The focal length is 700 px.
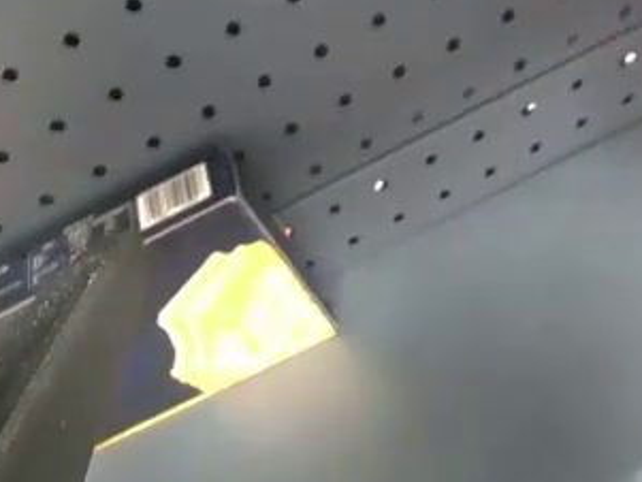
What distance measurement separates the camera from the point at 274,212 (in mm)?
329

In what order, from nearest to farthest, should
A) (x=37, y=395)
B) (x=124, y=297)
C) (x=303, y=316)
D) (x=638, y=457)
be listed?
1. (x=37, y=395)
2. (x=124, y=297)
3. (x=638, y=457)
4. (x=303, y=316)

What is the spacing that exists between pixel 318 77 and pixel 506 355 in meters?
0.14

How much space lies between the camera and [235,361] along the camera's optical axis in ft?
1.09

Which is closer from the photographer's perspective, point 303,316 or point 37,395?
point 37,395

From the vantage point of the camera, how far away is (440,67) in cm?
29.9

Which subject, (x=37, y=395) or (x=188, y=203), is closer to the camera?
(x=37, y=395)

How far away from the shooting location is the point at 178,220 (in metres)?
0.27

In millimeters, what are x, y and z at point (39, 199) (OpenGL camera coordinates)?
(-112, 16, -290)

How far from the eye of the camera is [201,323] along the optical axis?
307 mm

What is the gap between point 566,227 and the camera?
12.97 inches

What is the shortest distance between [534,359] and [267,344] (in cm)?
12.2

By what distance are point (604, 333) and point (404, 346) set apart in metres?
0.09

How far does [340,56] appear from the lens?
28.4 centimetres

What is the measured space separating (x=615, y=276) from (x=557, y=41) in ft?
0.34

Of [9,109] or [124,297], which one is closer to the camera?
[124,297]

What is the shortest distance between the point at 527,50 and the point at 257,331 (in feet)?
0.56

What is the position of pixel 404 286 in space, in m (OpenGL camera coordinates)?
(0.041, -0.023, -0.343)

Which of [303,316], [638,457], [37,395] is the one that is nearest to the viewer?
[37,395]

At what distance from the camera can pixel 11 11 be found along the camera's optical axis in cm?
24.0

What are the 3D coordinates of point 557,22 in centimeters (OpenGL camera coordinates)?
(10.0, 9.1, -29.7)

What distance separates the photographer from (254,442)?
320 mm

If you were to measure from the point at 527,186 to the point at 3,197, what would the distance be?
9.38 inches
